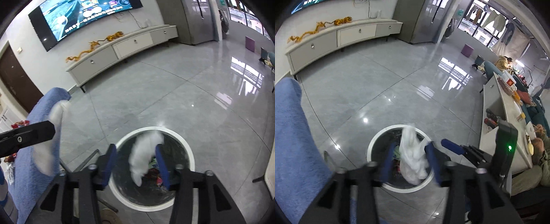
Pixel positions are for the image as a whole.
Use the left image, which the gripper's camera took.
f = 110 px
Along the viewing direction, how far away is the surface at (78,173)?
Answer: 6.6 cm
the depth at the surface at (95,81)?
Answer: 136.8 cm
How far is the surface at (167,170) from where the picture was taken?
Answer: 7.9 cm
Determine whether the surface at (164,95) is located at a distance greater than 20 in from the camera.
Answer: yes
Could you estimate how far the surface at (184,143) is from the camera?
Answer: 27.4 cm
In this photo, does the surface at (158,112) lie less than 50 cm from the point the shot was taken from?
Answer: no
